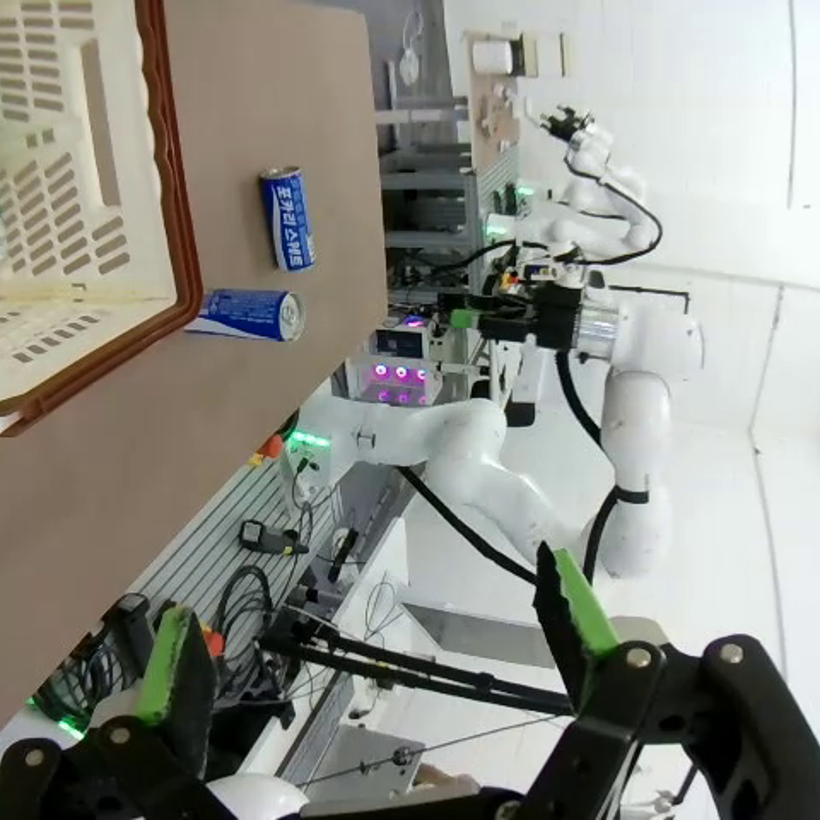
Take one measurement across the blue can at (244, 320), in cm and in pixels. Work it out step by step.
Actual span ~ 4.8 cm
Endpoints: (243, 337), (247, 292)
Apparent span = sqrt((247 - 243)**2 + (337 - 292)**2) = 45 px
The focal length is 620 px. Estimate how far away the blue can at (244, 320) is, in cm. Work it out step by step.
Depth = focal length * actual span / apparent span = 620 * 4.8 / 45 = 66.1 cm
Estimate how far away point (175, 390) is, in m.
0.668
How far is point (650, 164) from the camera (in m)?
3.719
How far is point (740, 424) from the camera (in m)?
4.305
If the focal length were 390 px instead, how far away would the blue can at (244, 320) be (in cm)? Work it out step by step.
Depth = focal length * actual span / apparent span = 390 * 4.8 / 45 = 41.6 cm
